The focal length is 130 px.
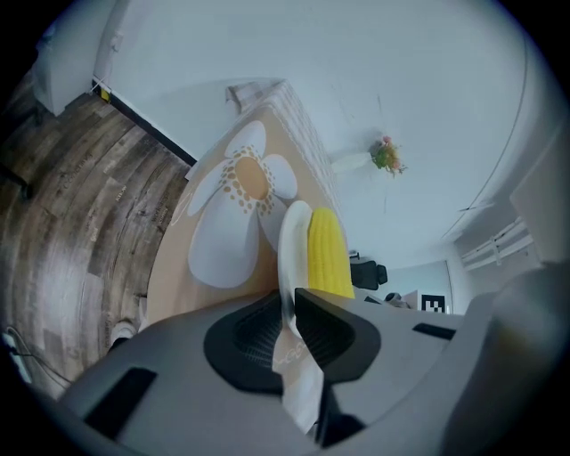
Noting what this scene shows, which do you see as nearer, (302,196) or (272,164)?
(272,164)

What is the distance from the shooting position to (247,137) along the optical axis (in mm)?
125

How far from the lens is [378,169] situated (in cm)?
67.0

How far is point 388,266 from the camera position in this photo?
2.239 m

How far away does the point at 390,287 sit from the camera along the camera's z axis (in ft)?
6.413

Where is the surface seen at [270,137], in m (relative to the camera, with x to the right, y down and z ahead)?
(-0.020, -0.114, 0.157)

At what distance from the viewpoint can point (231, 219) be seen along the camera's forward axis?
0.087m

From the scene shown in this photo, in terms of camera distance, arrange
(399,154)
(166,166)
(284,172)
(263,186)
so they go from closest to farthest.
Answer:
(263,186)
(284,172)
(399,154)
(166,166)

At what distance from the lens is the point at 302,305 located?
0.091 m

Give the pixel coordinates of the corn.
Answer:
[327,254]

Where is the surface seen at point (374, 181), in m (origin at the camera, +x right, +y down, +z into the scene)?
(0.566, -0.278, 0.748)

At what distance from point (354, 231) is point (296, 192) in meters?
1.374

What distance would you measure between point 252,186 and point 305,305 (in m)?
0.105

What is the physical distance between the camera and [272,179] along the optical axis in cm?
14.1

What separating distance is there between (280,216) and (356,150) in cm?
69.7

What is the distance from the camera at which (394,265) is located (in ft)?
7.026

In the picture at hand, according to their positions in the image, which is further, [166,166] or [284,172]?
[166,166]

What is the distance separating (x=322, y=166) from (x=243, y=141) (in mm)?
379
